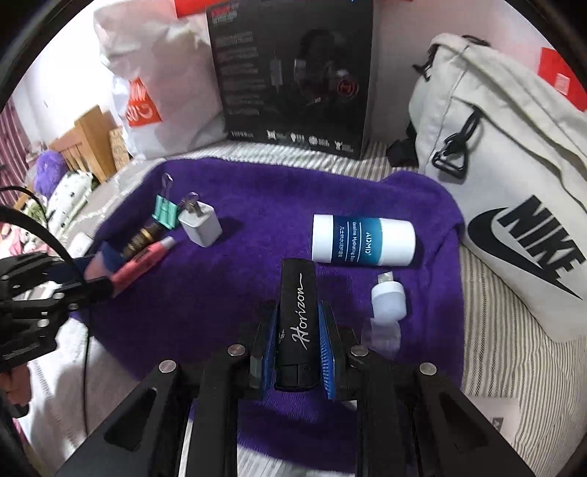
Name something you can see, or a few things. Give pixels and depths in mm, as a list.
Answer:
- blue-and-white tube (363, 240): 150 mm
- purple towel (257, 206): 217 mm

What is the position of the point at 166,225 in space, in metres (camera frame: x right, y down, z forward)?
(-0.137, -0.025, 0.205)

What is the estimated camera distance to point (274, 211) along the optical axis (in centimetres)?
21.1

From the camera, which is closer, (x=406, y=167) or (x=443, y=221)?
(x=443, y=221)

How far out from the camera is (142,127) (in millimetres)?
248

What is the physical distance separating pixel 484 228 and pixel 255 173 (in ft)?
0.723

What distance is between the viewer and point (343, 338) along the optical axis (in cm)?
8.7

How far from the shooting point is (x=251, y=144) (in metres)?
0.315

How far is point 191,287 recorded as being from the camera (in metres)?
0.168

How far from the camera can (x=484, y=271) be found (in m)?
0.167

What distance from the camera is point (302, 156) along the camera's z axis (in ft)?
0.933

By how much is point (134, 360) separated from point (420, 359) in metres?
0.213

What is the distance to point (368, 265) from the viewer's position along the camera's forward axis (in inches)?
6.35

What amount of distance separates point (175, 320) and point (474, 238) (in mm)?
263

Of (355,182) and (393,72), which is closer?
(355,182)

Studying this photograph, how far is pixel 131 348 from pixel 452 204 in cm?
29.0

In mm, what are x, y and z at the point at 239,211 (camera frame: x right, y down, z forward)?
(-59, -38, 215)

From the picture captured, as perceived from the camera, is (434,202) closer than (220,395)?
No
